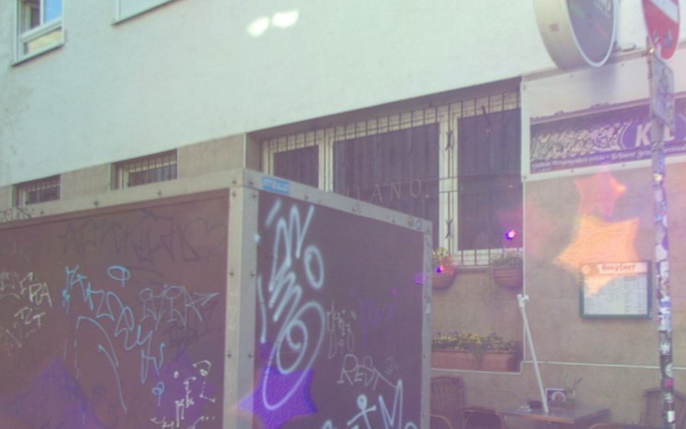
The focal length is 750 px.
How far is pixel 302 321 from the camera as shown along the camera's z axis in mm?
2748

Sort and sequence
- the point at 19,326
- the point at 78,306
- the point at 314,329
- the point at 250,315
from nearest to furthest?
the point at 250,315 < the point at 314,329 < the point at 78,306 < the point at 19,326

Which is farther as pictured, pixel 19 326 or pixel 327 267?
pixel 19 326

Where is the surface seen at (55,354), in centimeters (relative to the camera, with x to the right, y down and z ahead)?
(-119, 57, 308)

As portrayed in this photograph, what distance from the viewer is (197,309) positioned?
2.66 m

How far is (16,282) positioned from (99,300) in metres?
0.61

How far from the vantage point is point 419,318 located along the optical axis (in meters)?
3.44

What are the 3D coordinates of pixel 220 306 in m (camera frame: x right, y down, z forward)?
(-0.43, 0.32, 2.62)

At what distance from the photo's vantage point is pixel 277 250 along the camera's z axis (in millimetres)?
2684

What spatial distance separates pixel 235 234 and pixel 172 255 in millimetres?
311

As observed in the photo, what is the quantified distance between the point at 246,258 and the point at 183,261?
292 mm

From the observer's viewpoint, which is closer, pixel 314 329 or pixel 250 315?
pixel 250 315

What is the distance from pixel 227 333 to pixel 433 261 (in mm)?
1351

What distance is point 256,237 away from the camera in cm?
261

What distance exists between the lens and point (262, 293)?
8.54ft

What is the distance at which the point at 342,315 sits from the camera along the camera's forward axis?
3.00 meters

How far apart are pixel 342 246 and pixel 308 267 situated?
220 millimetres

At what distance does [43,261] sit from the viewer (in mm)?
3268

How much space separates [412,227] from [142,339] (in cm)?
131

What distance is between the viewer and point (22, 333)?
10.6ft

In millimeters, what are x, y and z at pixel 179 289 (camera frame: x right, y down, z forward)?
(-598, 268, 2716)

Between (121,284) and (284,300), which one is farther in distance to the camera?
(121,284)

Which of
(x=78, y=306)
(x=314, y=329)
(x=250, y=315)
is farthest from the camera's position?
(x=78, y=306)
